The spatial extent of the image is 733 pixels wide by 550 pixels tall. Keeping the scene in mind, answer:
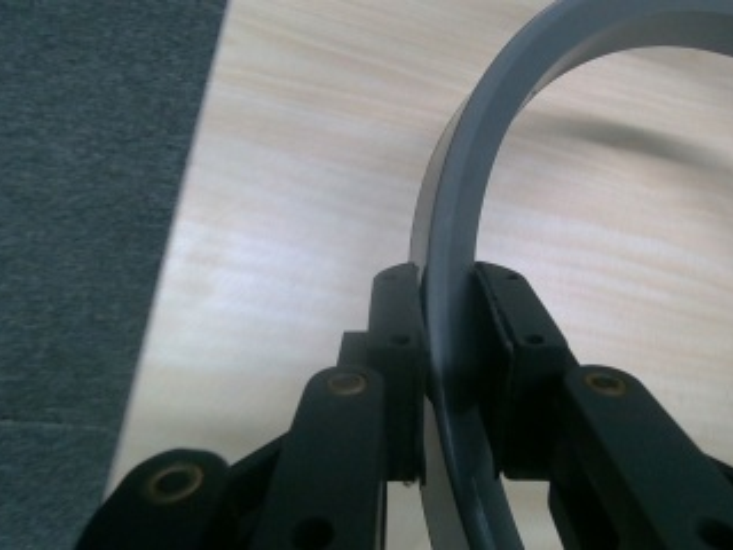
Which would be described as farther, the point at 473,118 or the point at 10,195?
the point at 10,195

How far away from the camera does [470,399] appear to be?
91 mm

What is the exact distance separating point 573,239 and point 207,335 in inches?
6.14

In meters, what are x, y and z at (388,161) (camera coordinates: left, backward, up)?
(-0.009, -0.204, 0.046)

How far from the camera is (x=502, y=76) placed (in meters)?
0.12

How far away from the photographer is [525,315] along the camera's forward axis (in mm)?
82

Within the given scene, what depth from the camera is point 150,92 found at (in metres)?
0.88

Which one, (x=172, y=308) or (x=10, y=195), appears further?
(x=10, y=195)

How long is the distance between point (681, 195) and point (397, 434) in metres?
0.22

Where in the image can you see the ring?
[461,230]

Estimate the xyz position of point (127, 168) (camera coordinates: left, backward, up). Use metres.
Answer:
(0.394, -0.844, 0.176)

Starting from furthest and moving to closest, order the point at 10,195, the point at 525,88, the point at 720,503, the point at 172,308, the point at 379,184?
the point at 10,195 > the point at 379,184 > the point at 172,308 > the point at 525,88 > the point at 720,503

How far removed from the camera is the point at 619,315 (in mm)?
212

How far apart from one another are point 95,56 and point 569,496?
102.1cm

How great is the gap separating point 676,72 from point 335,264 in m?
0.20

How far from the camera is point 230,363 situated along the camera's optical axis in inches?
7.02

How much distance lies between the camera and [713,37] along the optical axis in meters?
0.16

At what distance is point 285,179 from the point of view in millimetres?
195
